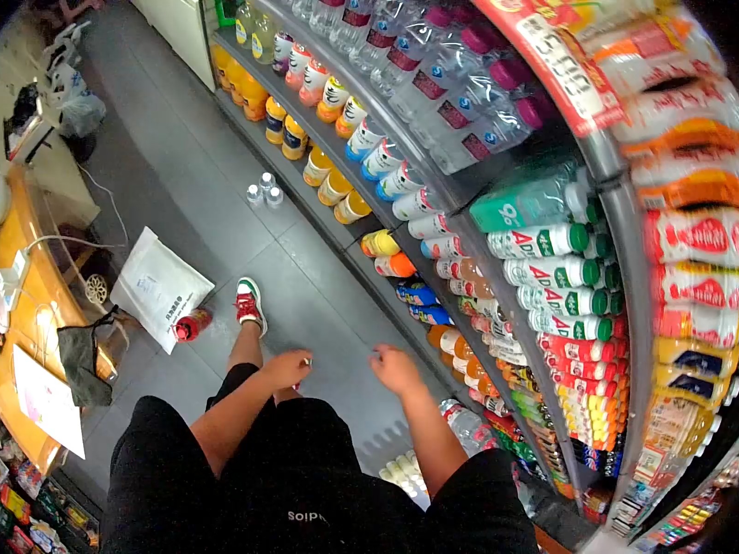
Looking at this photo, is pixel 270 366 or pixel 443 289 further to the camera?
pixel 443 289

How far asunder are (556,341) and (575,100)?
476 mm

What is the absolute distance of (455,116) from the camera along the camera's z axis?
342 mm

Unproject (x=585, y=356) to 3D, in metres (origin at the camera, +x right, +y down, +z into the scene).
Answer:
(0.434, 0.153, 0.429)

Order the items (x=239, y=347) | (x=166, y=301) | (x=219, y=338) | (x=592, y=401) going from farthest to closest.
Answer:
(x=219, y=338), (x=166, y=301), (x=239, y=347), (x=592, y=401)

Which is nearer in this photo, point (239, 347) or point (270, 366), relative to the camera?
point (270, 366)

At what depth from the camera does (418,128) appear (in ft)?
1.380

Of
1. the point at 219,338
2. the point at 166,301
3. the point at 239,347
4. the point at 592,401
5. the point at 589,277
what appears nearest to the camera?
the point at 589,277

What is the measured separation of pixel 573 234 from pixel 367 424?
1.386 m

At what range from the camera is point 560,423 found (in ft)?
2.163

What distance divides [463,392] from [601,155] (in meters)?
1.352

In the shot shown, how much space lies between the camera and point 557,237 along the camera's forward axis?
35.5 centimetres

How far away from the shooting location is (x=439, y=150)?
426mm

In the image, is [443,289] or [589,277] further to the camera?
[443,289]

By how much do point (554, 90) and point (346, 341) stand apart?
123.5cm

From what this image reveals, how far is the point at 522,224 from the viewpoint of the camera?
39.0 cm

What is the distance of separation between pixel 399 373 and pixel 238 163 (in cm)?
111.3

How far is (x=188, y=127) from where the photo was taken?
99.6 centimetres

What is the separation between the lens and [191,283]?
3.257 ft

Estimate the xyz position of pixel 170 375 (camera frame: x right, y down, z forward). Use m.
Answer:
(-0.977, 0.485, 1.085)

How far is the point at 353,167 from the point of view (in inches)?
28.15

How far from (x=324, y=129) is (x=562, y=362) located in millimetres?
824

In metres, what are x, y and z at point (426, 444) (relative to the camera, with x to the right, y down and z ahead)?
(0.095, 0.267, 0.391)
